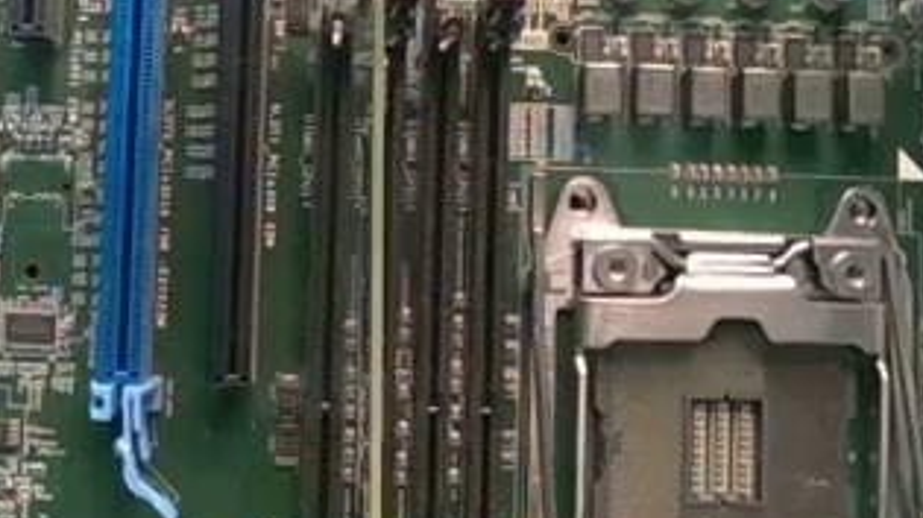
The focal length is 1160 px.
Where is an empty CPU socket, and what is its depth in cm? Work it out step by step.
Location: (716, 434)
Endpoints: (576, 431), (919, 438)
Size in the image = √((919 − 576)² + (438 − 431)²) = 343 px
Actual size ≈ 6.8 cm
Depth = focal length × actual size ÷ size in the image = 1160 × 6.8 ÷ 343 = 23.0 cm
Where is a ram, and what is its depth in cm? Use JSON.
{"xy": [382, 288], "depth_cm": 22.3}
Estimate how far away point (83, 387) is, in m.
0.224
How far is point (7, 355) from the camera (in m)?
0.224
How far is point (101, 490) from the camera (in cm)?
22.2
